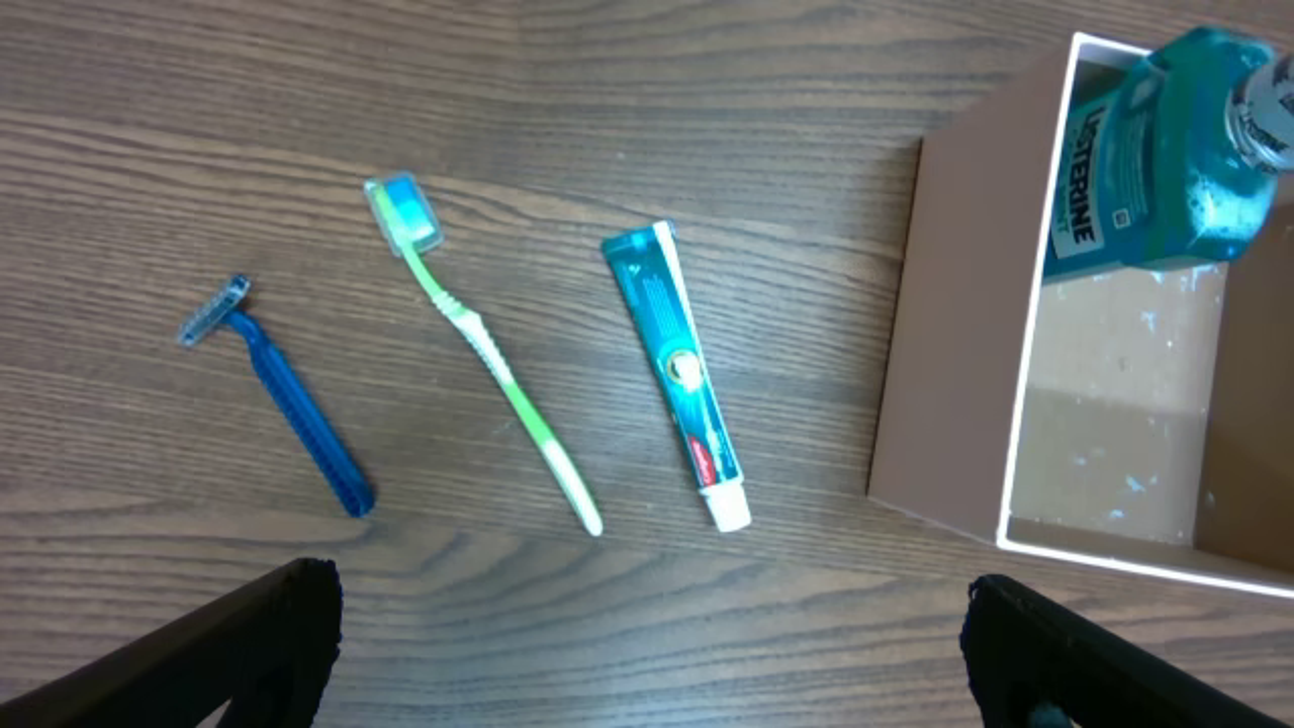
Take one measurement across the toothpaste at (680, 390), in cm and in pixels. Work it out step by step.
True size ≈ 14.3 cm
Endpoints: (635, 230), (720, 530)
Size in pixels = √((720 - 635)² + (530 - 230)²) = 312 px
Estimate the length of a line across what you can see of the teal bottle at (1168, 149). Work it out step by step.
True size ≈ 7.5 cm
Endpoints: (1168, 45), (1168, 267)
Size in pixels = 267 - 45 = 222 px
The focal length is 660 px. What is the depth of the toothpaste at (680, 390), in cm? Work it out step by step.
Distance = focal length × true size / size in pixels = 660 × 14.3 / 312 = 30.2 cm
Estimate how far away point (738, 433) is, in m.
0.32
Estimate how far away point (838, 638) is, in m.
0.32
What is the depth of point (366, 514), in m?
0.29
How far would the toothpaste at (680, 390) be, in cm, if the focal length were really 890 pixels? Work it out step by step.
Distance = focal length × true size / size in pixels = 890 × 14.3 / 312 = 40.8 cm
